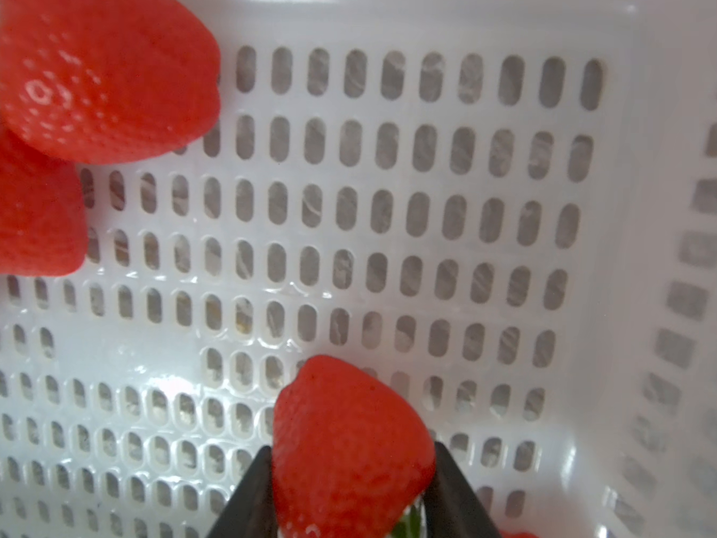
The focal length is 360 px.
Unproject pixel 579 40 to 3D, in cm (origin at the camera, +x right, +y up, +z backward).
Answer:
(5.3, 5.1, -8.5)

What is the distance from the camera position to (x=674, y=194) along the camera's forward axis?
0.086 m

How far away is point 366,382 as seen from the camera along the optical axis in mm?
89

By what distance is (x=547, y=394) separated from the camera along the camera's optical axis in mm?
107

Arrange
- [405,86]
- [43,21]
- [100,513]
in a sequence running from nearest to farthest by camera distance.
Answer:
[43,21] < [405,86] < [100,513]

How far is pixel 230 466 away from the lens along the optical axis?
123mm

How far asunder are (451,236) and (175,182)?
7.9cm

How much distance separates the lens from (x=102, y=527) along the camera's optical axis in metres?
0.138

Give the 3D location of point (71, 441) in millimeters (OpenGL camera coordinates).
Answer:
(-104, -58, -129)

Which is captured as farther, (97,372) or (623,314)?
(97,372)

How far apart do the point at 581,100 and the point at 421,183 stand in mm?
42

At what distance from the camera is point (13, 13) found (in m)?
0.064

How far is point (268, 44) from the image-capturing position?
92 mm

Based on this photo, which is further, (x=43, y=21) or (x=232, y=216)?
(x=232, y=216)

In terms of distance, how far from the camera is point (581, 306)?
4.00 inches

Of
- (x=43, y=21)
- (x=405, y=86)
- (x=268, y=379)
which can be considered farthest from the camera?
(x=268, y=379)

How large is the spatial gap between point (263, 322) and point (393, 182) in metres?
0.056

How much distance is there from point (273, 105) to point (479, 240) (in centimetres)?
6.6

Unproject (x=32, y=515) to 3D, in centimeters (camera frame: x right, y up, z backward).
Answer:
(-12.9, -9.1, -14.1)

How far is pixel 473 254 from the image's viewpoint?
10.0cm

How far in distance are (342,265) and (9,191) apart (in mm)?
81
